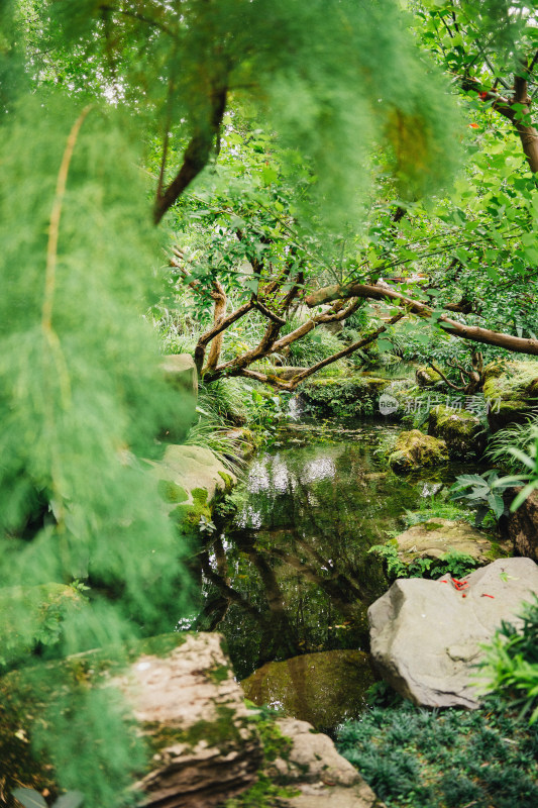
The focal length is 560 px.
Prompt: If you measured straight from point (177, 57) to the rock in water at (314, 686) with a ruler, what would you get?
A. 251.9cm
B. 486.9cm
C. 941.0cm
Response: A

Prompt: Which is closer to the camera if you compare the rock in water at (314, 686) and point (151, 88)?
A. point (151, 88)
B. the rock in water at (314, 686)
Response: A

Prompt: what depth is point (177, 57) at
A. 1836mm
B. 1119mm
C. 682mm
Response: B

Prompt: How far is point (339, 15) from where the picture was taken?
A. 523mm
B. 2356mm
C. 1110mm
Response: C

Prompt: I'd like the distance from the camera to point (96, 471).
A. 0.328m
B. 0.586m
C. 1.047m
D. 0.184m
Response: C

